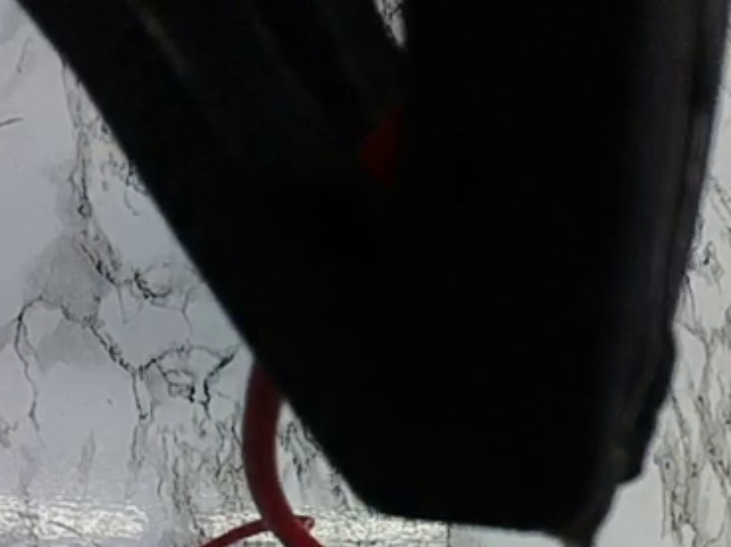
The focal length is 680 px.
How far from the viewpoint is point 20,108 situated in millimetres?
313

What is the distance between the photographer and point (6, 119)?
309 millimetres

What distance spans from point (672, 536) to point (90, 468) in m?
0.301

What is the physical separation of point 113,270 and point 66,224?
3.3 centimetres

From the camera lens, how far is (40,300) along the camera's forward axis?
28.6 cm

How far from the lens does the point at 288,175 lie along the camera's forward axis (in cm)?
3.6

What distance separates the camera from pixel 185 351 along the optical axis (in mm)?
299

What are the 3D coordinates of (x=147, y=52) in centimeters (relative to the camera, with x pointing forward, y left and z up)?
(3.6, 1.2, 1.2)

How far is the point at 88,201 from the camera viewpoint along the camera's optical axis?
308mm

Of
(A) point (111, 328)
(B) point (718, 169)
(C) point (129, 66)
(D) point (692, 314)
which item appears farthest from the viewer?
(B) point (718, 169)

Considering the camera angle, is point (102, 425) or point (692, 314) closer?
point (102, 425)

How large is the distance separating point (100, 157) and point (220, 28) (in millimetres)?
308

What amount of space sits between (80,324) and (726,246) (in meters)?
0.395

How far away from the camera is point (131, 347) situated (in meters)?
0.292

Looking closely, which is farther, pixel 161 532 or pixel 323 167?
pixel 161 532

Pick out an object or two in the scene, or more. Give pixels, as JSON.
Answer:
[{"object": "red cable", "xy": [262, 466]}]

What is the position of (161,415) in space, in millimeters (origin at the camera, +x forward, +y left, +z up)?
(286, 89, -62)

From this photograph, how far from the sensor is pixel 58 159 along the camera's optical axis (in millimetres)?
310
